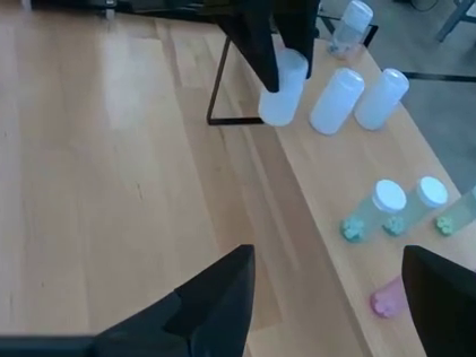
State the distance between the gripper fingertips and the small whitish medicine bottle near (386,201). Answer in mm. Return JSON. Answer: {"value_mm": 172}
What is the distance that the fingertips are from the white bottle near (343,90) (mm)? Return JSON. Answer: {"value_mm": 264}
